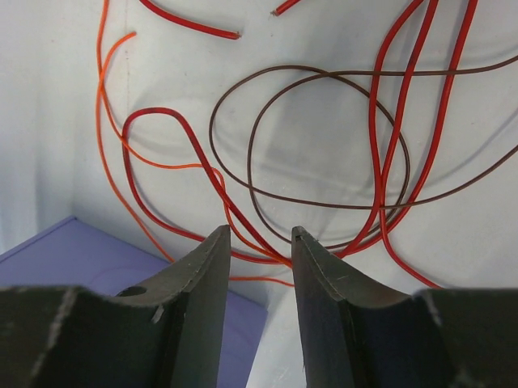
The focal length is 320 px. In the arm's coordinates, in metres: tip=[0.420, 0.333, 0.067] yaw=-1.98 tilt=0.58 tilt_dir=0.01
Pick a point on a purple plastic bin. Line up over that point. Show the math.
Purple plastic bin: at (70, 254)
Where the gripper would land: (280, 198)
Error right in the image ≈ -0.133 m
Error up in the image ≈ -0.040 m
Image right, in the arm's axes = (cos(yaw), sin(yaw)) = (cos(-1.98), sin(-1.98)) = (-0.398, -0.917)
Image up, in the arm's axes = (-sin(yaw), cos(yaw)) = (0.917, -0.398)
Move = error right × image right + error up × image up = -0.133 × (-0.398, -0.917) + (-0.040) × (0.917, -0.398) = (0.016, 0.138) m
New position = tip + move = (0.420, 0.333) + (0.016, 0.138) = (0.436, 0.471) m
Distance to move = √(0.016² + 0.138²) = 0.139 m
Lined up to begin with (within 0.02 m)? 0.139 ≥ 0.02, so no
